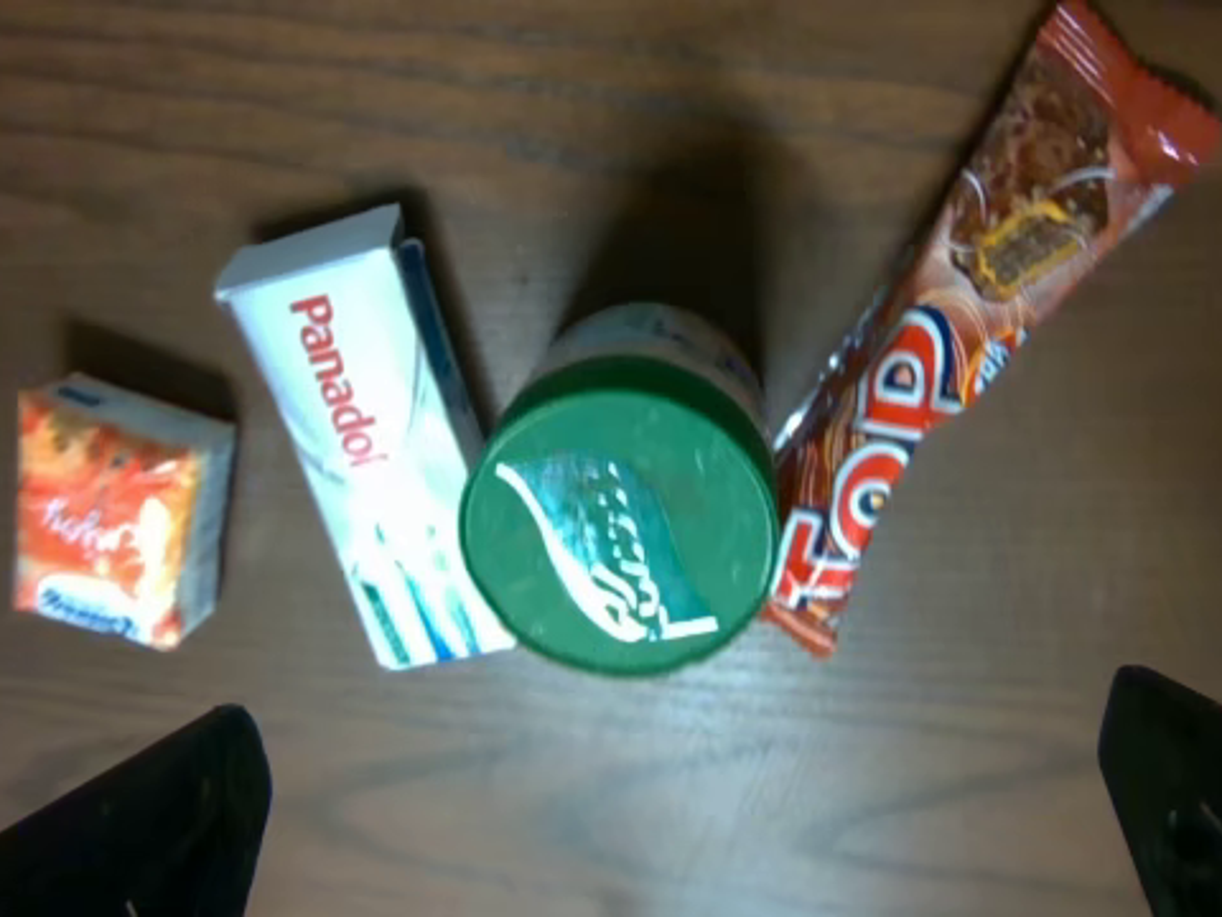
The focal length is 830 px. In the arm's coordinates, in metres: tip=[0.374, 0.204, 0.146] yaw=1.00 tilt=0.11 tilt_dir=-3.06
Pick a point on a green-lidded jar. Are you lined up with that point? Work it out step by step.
Green-lidded jar: pixel (619, 526)
Where the gripper would land: (688, 513)
Offset right in the image ~ -0.013 m
Offset up in the image ~ -0.002 m
Image right, in the arm's axes = (cos(yaw), sin(yaw)) = (cos(1.00), sin(1.00)) = (0.540, 0.841)
Image up, in the arm's axes = (-sin(yaw), cos(yaw)) = (-0.841, 0.540)
Move = offset right * image right + offset up * image up = -0.013 * (0.540, 0.841) + (-0.002) * (-0.841, 0.540) = (-0.005, -0.012) m
Target = tip + move = (0.374, 0.204) + (-0.005, -0.012) = (0.369, 0.192) m
Length of the move = sqrt((-0.005)**2 + (-0.012)**2) = 0.013 m
Lined up (within 0.02 m)? 0.013 < 0.02, so yes
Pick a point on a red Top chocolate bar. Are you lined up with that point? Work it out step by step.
Red Top chocolate bar: pixel (978, 322)
Where the gripper would land: (688, 513)
Offset right in the image ~ 0.069 m
Offset up in the image ~ 0.028 m
Image right, in the arm's axes = (cos(yaw), sin(yaw)) = (cos(1.00), sin(1.00)) = (0.540, 0.841)
Image up, in the arm's axes = (-sin(yaw), cos(yaw)) = (-0.841, 0.540)
Move = offset right * image right + offset up * image up = 0.069 * (0.540, 0.841) + 0.028 * (-0.841, 0.540) = (0.014, 0.073) m
Target = tip + move = (0.374, 0.204) + (0.014, 0.073) = (0.388, 0.277) m
Length of the move = sqrt(0.014**2 + 0.073**2) = 0.074 m
Lined up (within 0.02 m)? 0.074 >= 0.02, so no
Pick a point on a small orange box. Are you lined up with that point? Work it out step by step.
Small orange box: pixel (118, 515)
Where the gripper would land: (688, 513)
Offset right in the image ~ -0.163 m
Offset up in the image ~ -0.030 m
Image right, in the arm's axes = (cos(yaw), sin(yaw)) = (cos(1.00), sin(1.00)) = (0.540, 0.841)
Image up, in the arm's axes = (-sin(yaw), cos(yaw)) = (-0.841, 0.540)
Move = offset right * image right + offset up * image up = -0.163 * (0.540, 0.841) + (-0.030) * (-0.841, 0.540) = (-0.063, -0.153) m
Target = tip + move = (0.374, 0.204) + (-0.063, -0.153) = (0.311, 0.051) m
Length of the move = sqrt((-0.063)**2 + (-0.153)**2) = 0.165 m
Lined up (within 0.02 m)? 0.165 >= 0.02, so no
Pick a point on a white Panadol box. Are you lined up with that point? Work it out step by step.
White Panadol box: pixel (357, 434)
Where the gripper would land: (688, 513)
Offset right in the image ~ -0.092 m
Offset up in the image ~ -0.005 m (as if seen from straight overhead; perspective puts the point's pixel above the landing spot)
Image right, in the arm's axes = (cos(yaw), sin(yaw)) = (cos(1.00), sin(1.00)) = (0.540, 0.841)
Image up, in the arm's axes = (-sin(yaw), cos(yaw)) = (-0.841, 0.540)
Move = offset right * image right + offset up * image up = -0.092 * (0.540, 0.841) + (-0.005) * (-0.841, 0.540) = (-0.045, -0.080) m
Target = tip + move = (0.374, 0.204) + (-0.045, -0.080) = (0.329, 0.124) m
Length of the move = sqrt((-0.045)**2 + (-0.080)**2) = 0.092 m
Lined up (within 0.02 m)? 0.092 >= 0.02, so no
